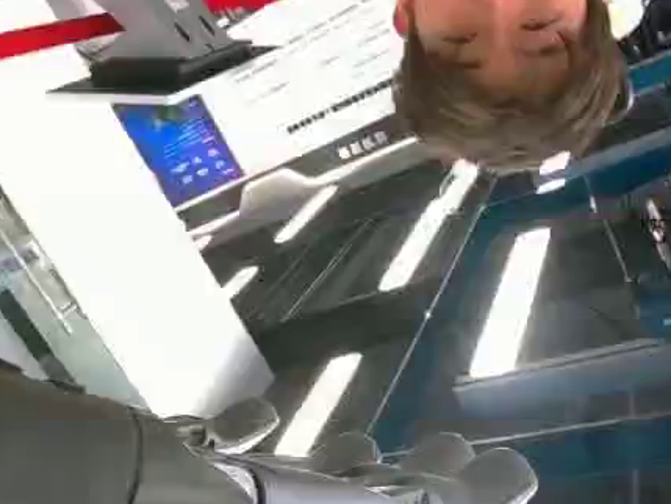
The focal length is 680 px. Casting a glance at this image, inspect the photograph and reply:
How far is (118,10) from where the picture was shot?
1488 millimetres

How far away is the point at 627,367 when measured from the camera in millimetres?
2529

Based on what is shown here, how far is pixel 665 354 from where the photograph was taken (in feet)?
8.000

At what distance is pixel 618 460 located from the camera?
2511mm

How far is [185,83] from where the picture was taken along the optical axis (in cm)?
139.9

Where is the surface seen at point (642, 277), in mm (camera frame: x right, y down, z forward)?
(1068, 91, 2324)

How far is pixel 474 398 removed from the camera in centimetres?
293.7

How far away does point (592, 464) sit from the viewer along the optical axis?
8.403 ft

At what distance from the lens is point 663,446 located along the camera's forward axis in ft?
7.903

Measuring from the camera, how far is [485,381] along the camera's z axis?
2.883m
